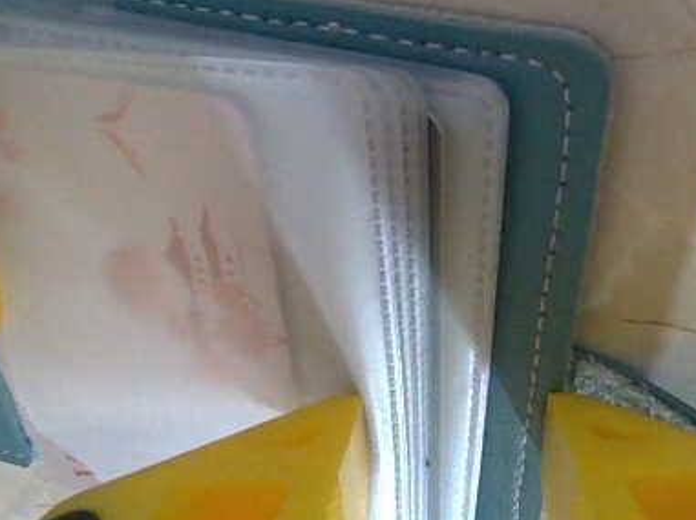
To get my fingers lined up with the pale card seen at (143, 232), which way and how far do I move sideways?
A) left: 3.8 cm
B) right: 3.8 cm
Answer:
A
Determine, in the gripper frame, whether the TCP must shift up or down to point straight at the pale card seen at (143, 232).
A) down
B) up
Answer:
B
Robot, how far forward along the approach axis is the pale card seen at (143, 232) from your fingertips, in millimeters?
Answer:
5 mm
